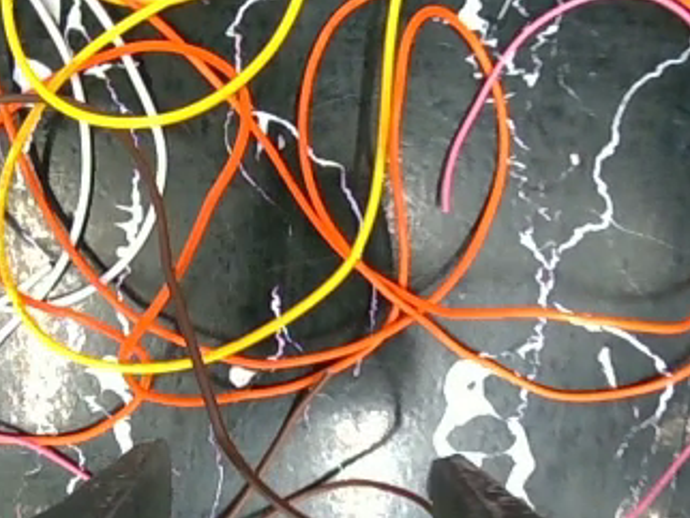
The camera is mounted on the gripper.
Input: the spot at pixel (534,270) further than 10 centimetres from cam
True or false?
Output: True.
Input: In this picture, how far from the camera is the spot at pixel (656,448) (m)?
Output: 0.212 metres.
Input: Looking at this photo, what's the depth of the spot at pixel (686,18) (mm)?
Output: 195 millimetres.
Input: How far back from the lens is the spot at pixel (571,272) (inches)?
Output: 8.0 inches.
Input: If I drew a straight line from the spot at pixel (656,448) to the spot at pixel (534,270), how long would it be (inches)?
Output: 2.3 inches.
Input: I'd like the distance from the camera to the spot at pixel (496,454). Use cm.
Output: 20.8 centimetres.
